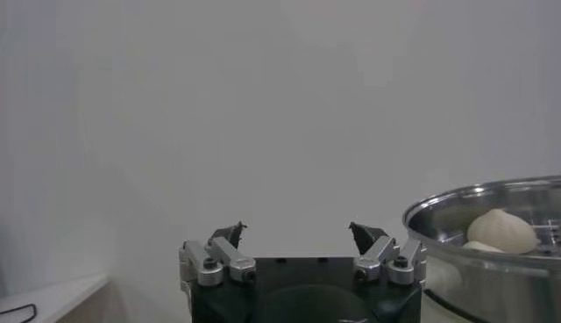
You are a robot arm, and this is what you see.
[INFO] the spot at pixel (548, 82) distance from lens: 605mm
[INFO] the spot at pixel (430, 60) ↔ the spot at pixel (491, 306) distance: 517mm
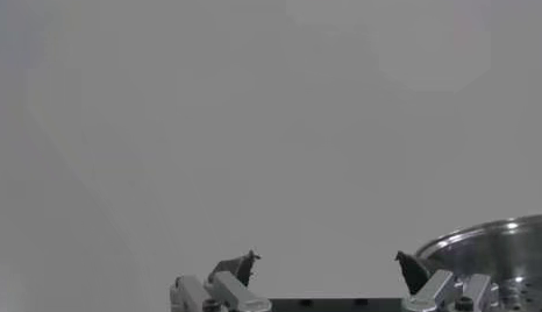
[INFO] the spot at pixel (319, 243) distance from lens: 636mm
[INFO] the spot at pixel (81, 302) ↔ the spot at pixel (503, 184) distance: 735mm
